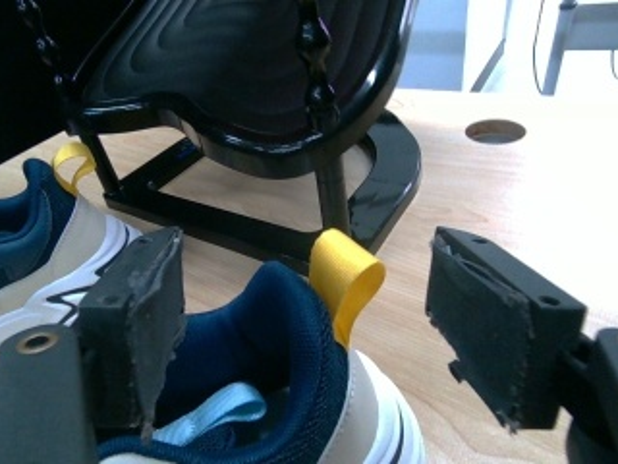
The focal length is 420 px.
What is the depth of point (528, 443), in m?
0.179
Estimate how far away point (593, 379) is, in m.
0.061
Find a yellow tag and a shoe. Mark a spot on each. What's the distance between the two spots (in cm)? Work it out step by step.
Yellow tag: at (348, 271), depth ≈ 12.5 cm
Shoe: at (0, 260), depth ≈ 24.4 cm
Gap in the image plane ≈ 18.1 cm
Depth gap = 24.4 - 12.5 = 11.9 cm
Distance = sqrt(gap in the image plane^2 + depth gap^2) = sqrt(18.1^2 + 11.9^2) = 21.7 cm
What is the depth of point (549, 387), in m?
0.070
